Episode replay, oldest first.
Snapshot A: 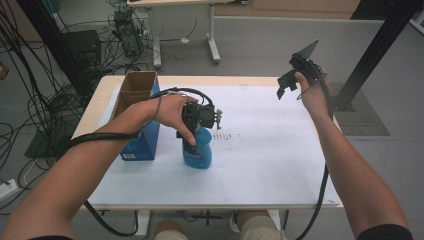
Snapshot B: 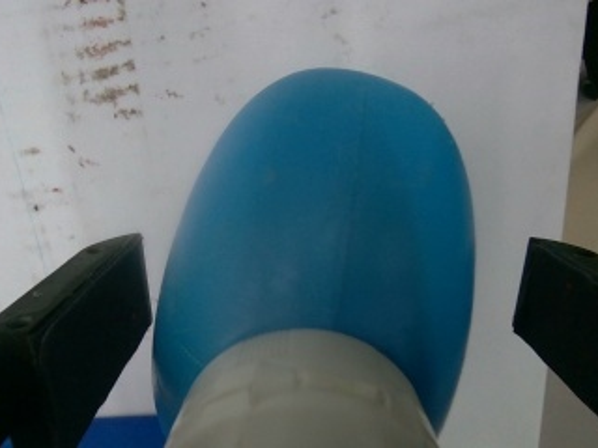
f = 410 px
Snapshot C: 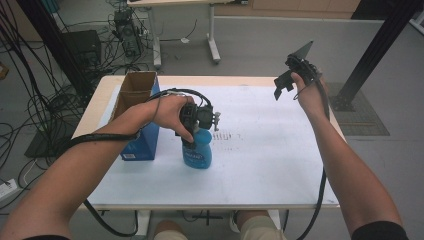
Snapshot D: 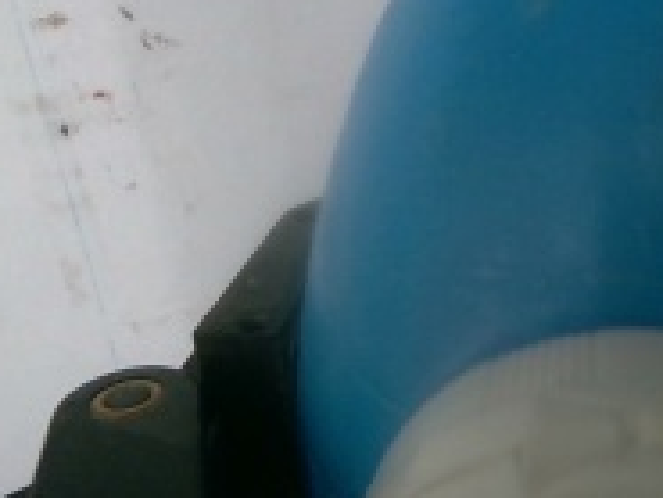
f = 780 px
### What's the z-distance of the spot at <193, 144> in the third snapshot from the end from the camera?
approximately 23.0 cm

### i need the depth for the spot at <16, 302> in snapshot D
approximately 28.4 cm

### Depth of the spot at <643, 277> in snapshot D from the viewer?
approximately 6.4 cm

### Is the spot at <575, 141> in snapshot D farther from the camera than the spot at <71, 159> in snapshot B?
no

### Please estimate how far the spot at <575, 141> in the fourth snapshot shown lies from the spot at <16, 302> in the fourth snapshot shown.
approximately 25.1 cm

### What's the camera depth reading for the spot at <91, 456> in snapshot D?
approximately 7.1 cm

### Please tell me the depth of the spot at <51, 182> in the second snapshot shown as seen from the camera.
approximately 23.1 cm

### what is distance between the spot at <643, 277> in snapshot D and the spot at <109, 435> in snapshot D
approximately 4.8 cm

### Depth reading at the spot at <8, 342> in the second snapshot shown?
approximately 5.8 cm

